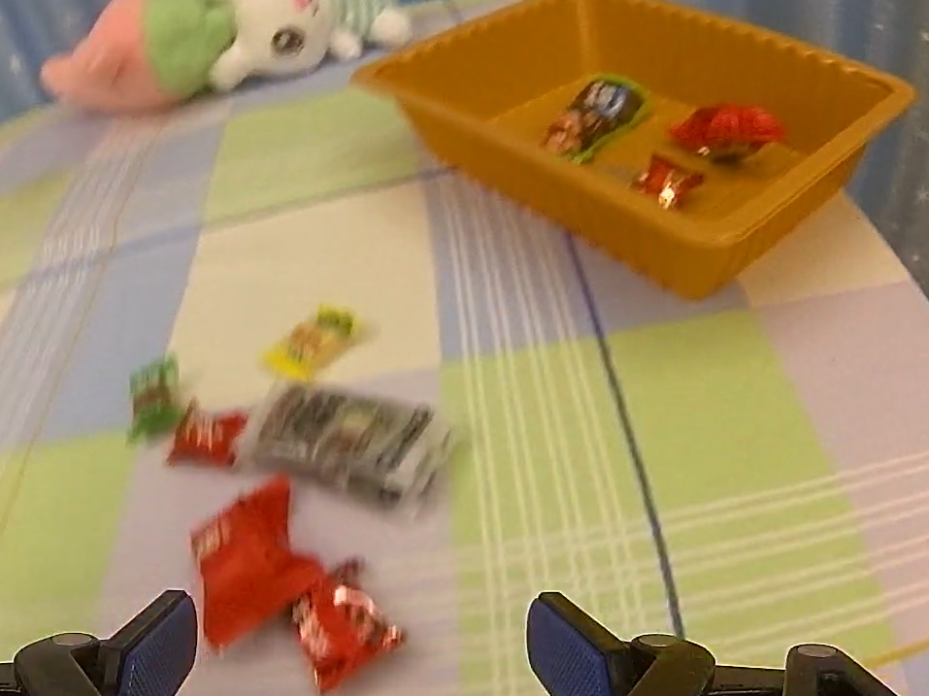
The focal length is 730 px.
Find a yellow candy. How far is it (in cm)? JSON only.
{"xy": [314, 341], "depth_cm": 34.0}
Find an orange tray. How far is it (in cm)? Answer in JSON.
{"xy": [849, 88], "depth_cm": 30.5}
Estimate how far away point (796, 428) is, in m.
0.25
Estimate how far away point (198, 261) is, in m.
0.43
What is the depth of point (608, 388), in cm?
29.0
